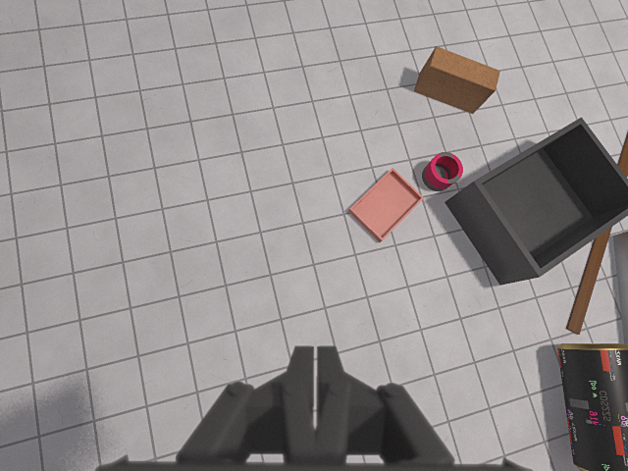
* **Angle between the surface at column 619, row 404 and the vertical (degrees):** 74°
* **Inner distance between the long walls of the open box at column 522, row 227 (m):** 0.101 m
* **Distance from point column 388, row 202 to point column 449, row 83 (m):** 0.157 m
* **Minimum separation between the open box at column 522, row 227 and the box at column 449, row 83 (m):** 0.076 m
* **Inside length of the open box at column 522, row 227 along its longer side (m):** 0.144 m
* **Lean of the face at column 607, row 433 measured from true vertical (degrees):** 51°
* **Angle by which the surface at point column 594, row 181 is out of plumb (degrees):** 0°
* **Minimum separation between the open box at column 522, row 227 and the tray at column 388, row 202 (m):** 0.029 m
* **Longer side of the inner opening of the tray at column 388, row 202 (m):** 0.068 m
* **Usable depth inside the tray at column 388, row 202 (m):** 0.008 m
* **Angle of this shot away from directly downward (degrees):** 15°
